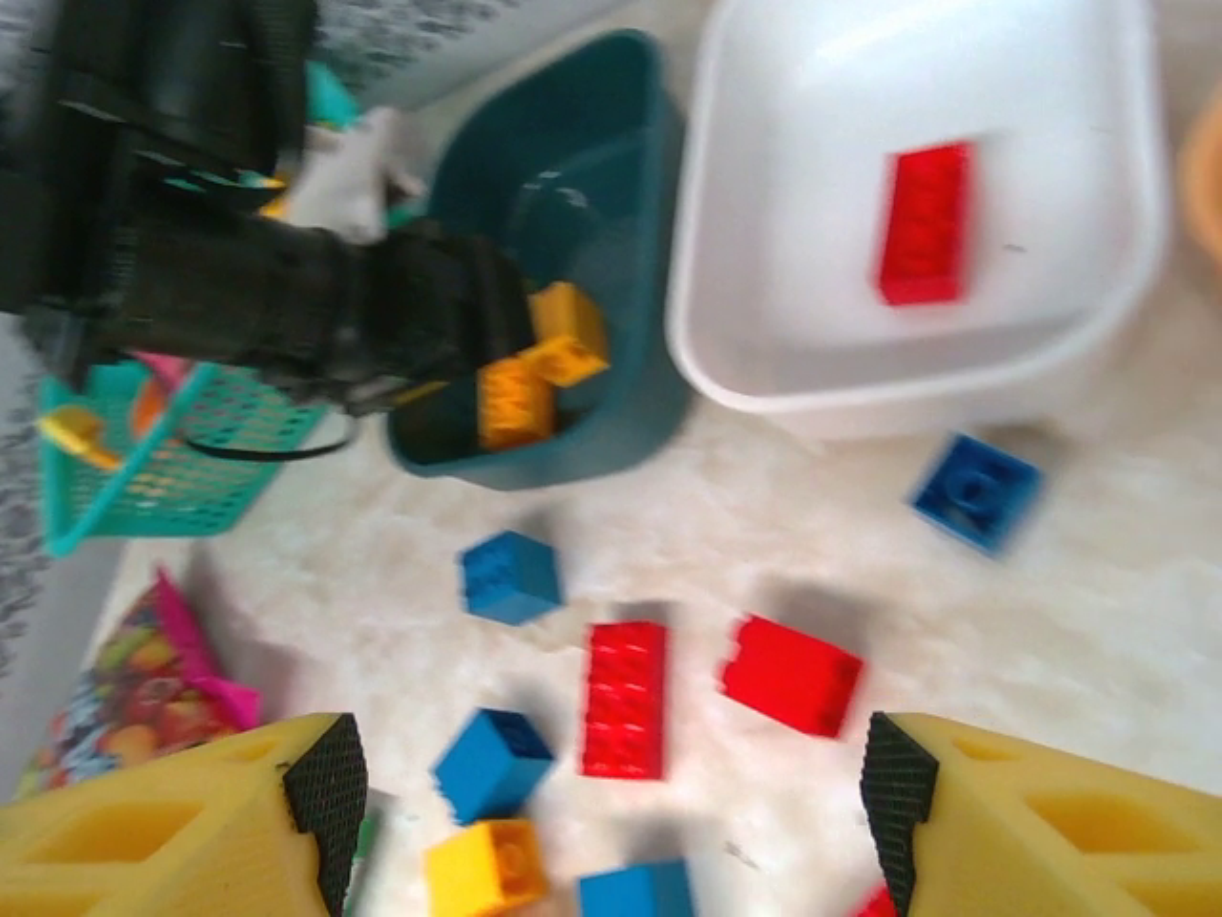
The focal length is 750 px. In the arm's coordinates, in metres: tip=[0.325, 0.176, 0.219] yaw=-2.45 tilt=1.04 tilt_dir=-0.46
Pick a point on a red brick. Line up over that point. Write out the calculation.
Red brick: at (623, 698)
Spot straight below the gripper: (971, 799)
Gap right in the image ~ -0.123 m
Gap up in the image ~ 0.042 m
Image right, in the arm's axes = (cos(yaw), sin(yaw)) = (cos(-2.45), sin(-2.45)) = (-0.770, -0.638)
Image up, in the arm's axes = (-sin(yaw), cos(yaw)) = (0.638, -0.770)
Move = gap right * image right + gap up * image up = -0.123 * (-0.770, -0.638) + 0.042 * (0.638, -0.770) = (0.122, 0.046) m
Goal = tip + move = (0.325, 0.176) + (0.122, 0.046) = (0.447, 0.222) m
Length of the move = sqrt(0.122**2 + 0.046**2) = 0.130 m
Already lined up (within 0.02 m)? 0.130 >= 0.02, so no
